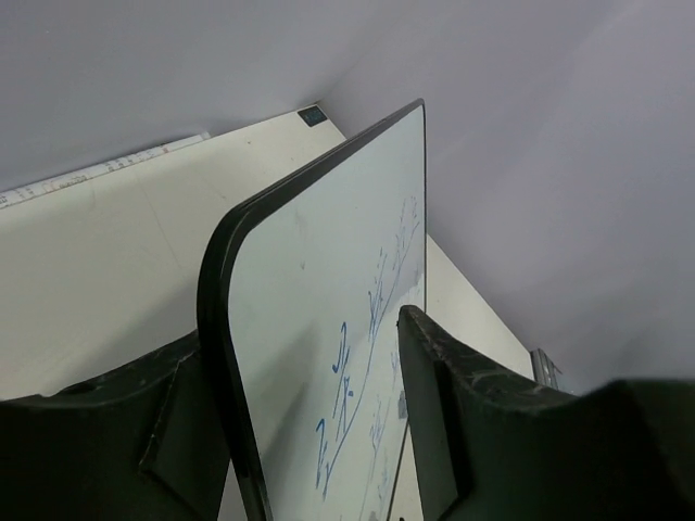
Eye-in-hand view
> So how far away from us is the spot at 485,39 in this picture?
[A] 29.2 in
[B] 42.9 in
[A]
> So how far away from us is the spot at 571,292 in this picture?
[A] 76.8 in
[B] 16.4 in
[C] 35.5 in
[C]
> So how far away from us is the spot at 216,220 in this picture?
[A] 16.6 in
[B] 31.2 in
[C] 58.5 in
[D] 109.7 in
[A]
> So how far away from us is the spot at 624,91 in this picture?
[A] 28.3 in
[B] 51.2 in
[A]
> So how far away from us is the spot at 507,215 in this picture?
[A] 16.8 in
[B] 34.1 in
[B]
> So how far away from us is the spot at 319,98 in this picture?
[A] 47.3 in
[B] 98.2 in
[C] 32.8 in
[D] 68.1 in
[C]
